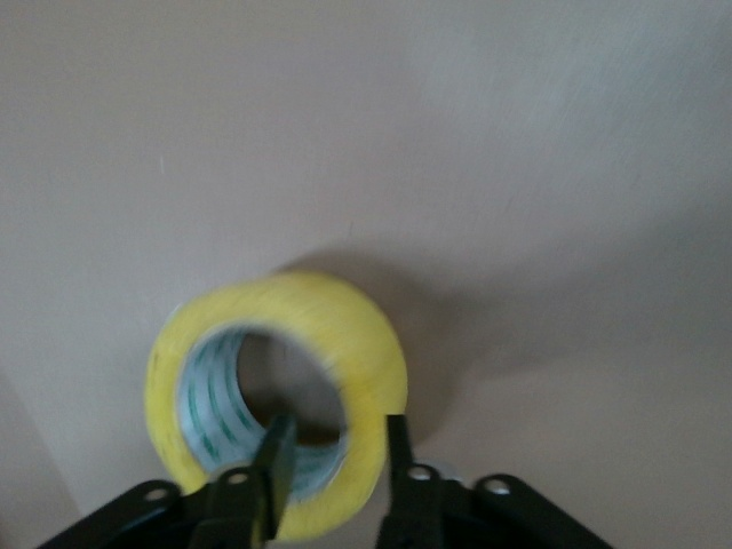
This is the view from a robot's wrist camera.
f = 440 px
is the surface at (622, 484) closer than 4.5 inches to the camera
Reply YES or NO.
NO
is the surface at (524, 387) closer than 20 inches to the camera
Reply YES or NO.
YES
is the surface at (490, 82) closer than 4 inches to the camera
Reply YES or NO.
NO
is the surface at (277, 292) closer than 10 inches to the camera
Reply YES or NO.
YES
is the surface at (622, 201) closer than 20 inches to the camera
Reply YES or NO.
YES
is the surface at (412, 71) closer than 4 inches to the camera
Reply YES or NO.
NO
